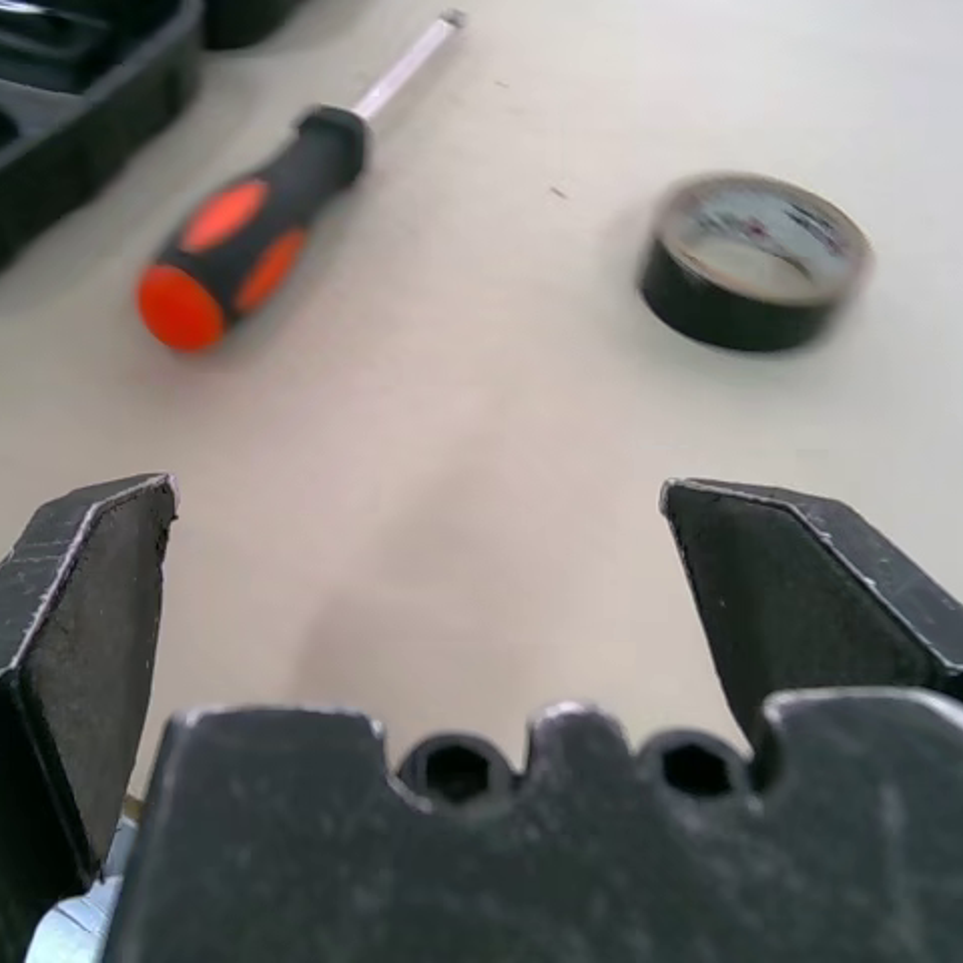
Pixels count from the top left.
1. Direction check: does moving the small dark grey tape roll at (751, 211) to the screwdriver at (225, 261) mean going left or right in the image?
Left
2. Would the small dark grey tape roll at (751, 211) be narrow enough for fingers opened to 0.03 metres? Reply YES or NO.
NO
